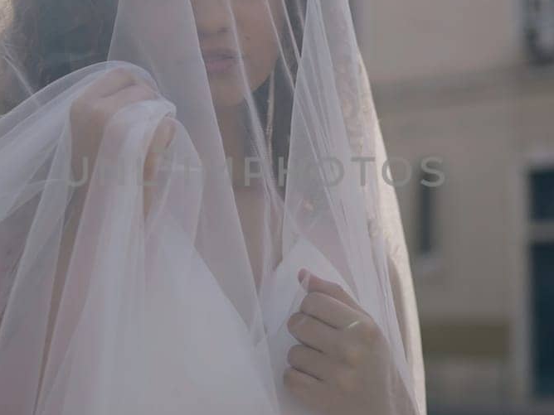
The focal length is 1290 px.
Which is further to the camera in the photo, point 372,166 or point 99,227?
point 372,166

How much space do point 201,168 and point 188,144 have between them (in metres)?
0.04

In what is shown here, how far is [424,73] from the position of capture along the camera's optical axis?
21.5 metres

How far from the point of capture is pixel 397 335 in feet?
5.84

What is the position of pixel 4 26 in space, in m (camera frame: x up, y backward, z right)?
(0.24, -1.74, -0.37)

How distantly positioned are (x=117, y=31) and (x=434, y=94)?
20011 millimetres

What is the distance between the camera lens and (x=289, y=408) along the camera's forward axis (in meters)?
1.55

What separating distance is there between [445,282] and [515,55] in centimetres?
381

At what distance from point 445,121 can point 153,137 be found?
1992 cm

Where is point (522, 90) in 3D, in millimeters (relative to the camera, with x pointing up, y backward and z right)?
(1816, -20083, 3813)

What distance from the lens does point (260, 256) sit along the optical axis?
1.71 meters

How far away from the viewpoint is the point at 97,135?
1.47 metres

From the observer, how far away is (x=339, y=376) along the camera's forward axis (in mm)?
1538

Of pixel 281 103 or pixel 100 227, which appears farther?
pixel 281 103

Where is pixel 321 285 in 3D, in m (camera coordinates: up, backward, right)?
(-0.09, -1.57, 0.05)

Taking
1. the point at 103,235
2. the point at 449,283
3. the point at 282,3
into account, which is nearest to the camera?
the point at 103,235

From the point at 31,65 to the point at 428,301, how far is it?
19919 millimetres

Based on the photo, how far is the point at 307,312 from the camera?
155 cm

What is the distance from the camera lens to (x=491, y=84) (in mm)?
20477

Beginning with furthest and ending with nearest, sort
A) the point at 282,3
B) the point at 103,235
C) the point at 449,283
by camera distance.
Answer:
the point at 449,283 > the point at 282,3 > the point at 103,235

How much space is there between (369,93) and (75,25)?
0.55m

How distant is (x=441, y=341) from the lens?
68.5 ft
